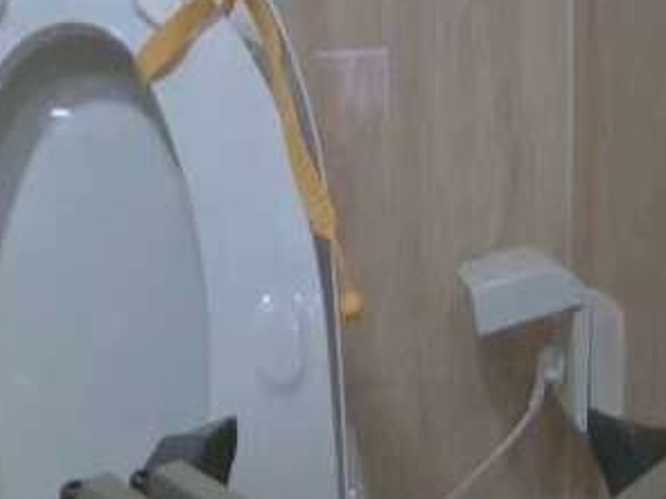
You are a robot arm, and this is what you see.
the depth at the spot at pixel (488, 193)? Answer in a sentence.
The depth of the spot at pixel (488, 193) is 32.9in.
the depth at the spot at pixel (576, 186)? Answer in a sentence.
The depth of the spot at pixel (576, 186) is 32.5in.
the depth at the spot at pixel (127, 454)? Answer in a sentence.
The depth of the spot at pixel (127, 454) is 22.0in.
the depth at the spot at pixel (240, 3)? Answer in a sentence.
The depth of the spot at pixel (240, 3) is 21.2in.
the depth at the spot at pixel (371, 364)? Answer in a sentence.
The depth of the spot at pixel (371, 364) is 33.2in.
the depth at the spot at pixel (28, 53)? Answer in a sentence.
The depth of the spot at pixel (28, 53) is 21.3in.
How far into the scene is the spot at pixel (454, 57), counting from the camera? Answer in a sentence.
From the look of it, the spot at pixel (454, 57) is 32.6in from the camera.
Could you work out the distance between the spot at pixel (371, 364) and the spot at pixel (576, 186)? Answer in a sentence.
The actual distance between the spot at pixel (371, 364) and the spot at pixel (576, 186) is close to 11.3in.
